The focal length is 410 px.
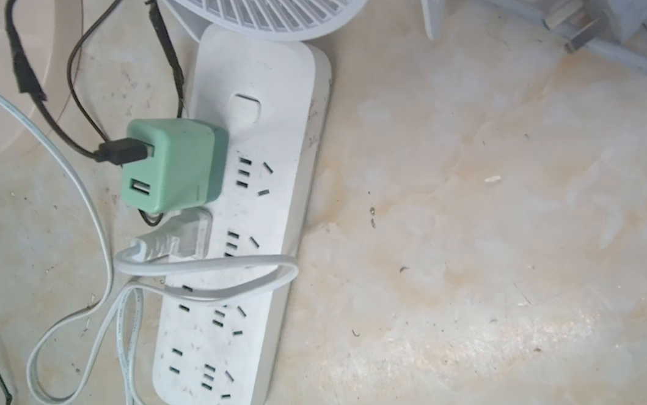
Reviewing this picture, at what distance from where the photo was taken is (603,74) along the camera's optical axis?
177mm

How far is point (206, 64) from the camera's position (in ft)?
0.760

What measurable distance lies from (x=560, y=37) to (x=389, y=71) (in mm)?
88

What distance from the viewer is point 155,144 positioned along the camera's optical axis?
0.200 meters

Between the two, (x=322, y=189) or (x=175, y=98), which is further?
(x=175, y=98)

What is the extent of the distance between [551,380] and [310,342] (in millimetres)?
143

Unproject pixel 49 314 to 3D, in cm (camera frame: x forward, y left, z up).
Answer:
(36.1, 21.1, -8.0)

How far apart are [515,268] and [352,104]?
12.3 centimetres

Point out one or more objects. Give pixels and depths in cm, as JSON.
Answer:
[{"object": "green adapter", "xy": [171, 169], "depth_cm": 20.5}, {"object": "white power strip", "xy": [237, 239], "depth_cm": 24.6}, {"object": "white plug", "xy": [180, 239], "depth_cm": 23.5}]

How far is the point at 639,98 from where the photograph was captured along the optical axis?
173mm

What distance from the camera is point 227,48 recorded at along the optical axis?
225mm

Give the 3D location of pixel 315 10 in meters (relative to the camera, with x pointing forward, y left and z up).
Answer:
(0.176, 0.003, 0.078)

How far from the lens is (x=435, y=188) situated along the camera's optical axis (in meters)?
0.221

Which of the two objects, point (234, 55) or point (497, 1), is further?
point (234, 55)

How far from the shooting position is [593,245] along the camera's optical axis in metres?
0.192

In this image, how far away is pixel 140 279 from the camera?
1.046 ft

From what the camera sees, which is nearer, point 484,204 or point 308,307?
point 484,204

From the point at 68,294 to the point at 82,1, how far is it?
0.202 m
